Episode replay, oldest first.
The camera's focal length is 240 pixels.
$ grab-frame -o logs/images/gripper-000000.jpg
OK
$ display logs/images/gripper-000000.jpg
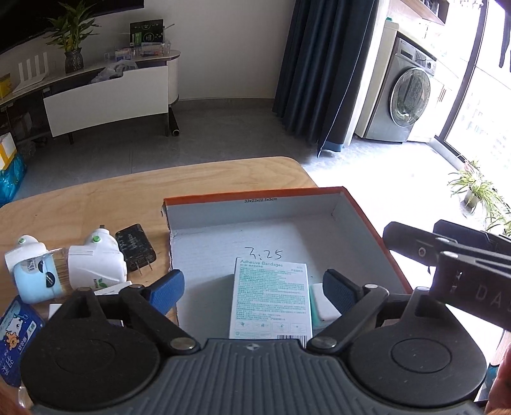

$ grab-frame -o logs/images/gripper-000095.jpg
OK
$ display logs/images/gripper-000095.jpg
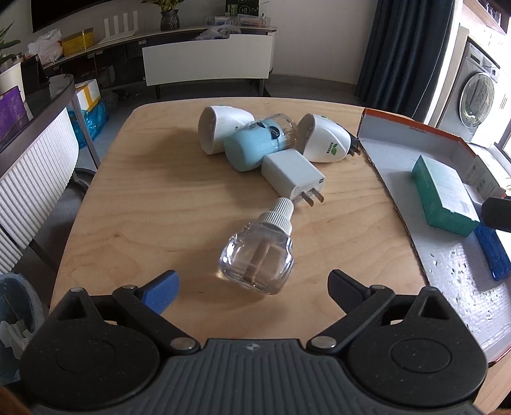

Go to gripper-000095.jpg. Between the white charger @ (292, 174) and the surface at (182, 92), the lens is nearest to the white charger @ (292, 174).
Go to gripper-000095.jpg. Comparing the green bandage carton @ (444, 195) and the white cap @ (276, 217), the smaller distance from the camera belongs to the white cap.
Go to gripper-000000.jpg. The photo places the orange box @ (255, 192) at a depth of 26.9 cm.
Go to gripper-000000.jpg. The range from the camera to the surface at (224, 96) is 140.5 cm.
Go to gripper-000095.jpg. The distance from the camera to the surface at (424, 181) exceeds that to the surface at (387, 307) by 14.9 cm.
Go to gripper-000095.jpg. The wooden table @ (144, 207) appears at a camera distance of 20.2 cm.
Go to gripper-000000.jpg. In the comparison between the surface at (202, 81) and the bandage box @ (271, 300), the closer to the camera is the bandage box @ (271, 300).
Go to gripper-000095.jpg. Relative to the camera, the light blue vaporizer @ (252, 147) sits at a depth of 21.0 cm.
